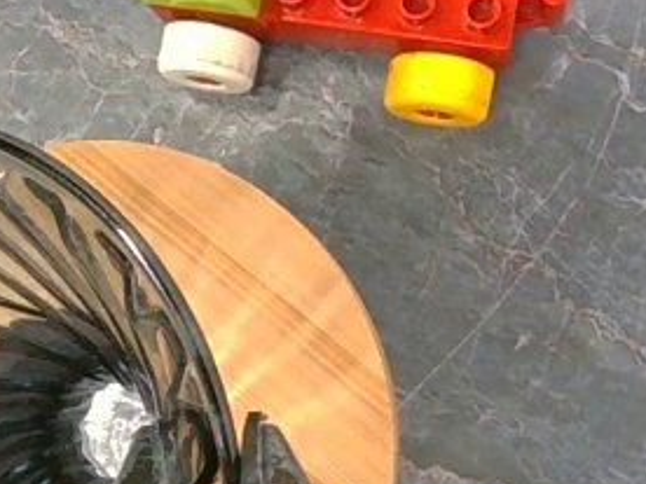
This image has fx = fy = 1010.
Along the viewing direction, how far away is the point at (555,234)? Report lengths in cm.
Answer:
The point at (555,234) sits about 27.8 cm away.
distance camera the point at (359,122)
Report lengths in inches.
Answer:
Estimated at 11.4 in.
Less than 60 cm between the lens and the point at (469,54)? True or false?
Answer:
True.
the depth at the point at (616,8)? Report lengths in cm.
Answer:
That's 28.3 cm.
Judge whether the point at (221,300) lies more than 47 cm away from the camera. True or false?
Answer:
False.
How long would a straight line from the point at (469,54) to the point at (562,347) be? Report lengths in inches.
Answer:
It comes to 3.2 in.
